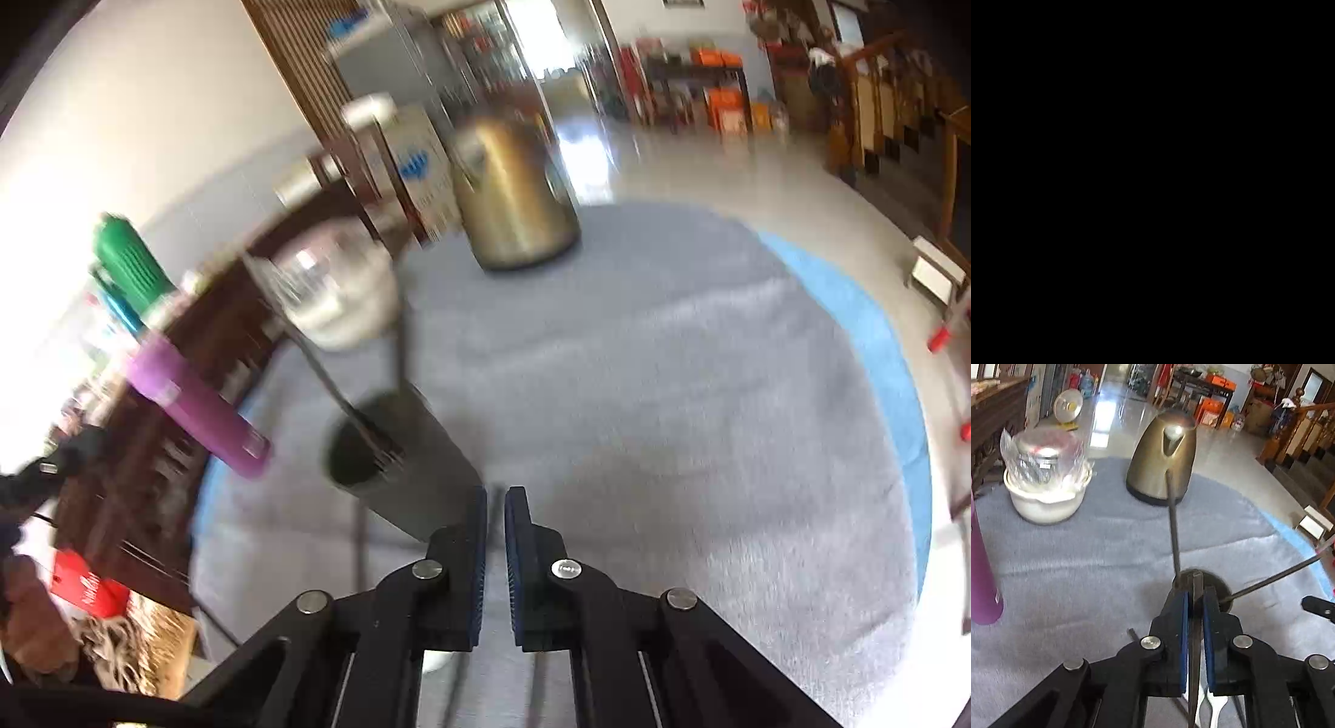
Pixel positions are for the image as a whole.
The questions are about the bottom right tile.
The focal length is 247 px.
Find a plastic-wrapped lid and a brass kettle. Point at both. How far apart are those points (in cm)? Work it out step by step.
Plastic-wrapped lid: at (1046, 479), depth ≈ 35.6 cm
Brass kettle: at (1163, 460), depth ≈ 52.1 cm
Difference in the image plane ≈ 19.3 cm
Depth difference = 52.1 − 35.6 = 16.5 cm
Straight-line distance = √(difference in the image plane² + depth difference²) = √(19.3² + 16.5²) = 25.4 cm
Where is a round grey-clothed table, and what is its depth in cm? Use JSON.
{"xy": [1070, 576], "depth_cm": 36.1}
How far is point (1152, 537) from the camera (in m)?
0.50
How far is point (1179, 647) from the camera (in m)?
0.08
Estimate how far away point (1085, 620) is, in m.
0.32
